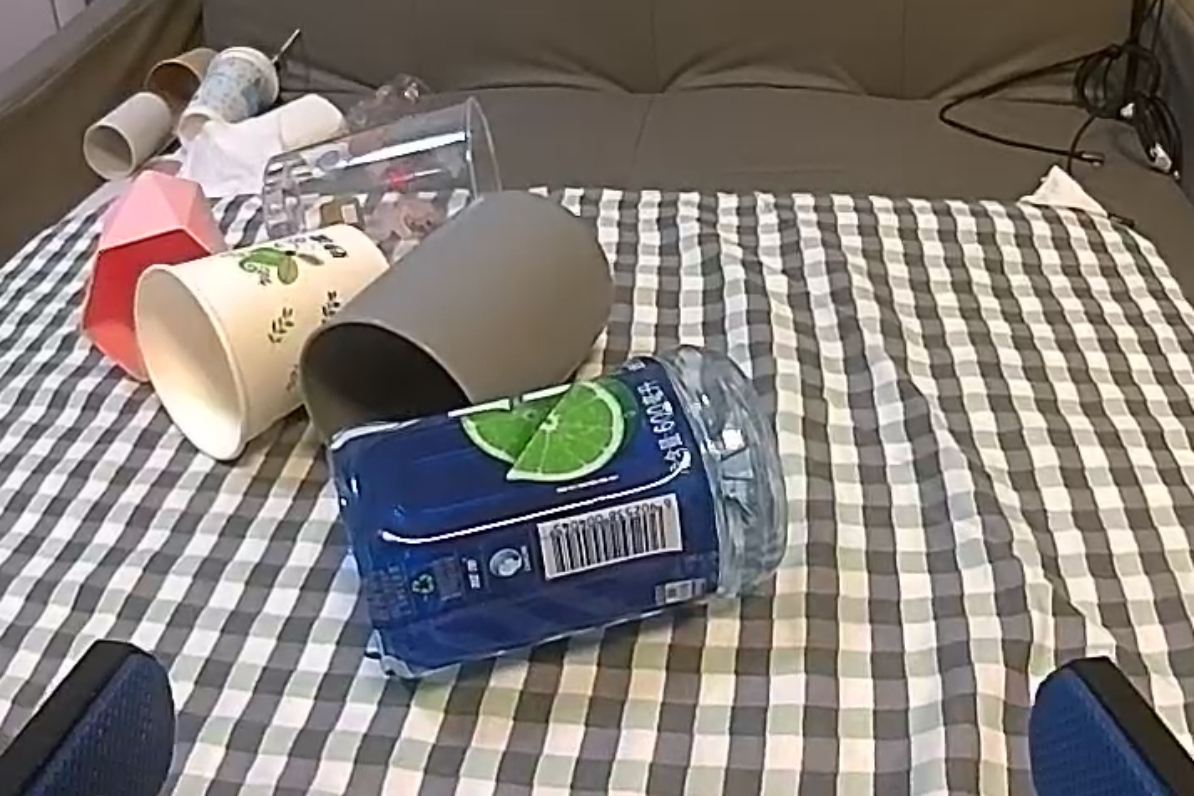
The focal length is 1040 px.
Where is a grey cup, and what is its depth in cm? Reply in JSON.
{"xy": [500, 301], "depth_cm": 32.0}
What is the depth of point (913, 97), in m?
1.152
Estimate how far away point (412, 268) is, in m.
0.326
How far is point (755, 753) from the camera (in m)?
0.248
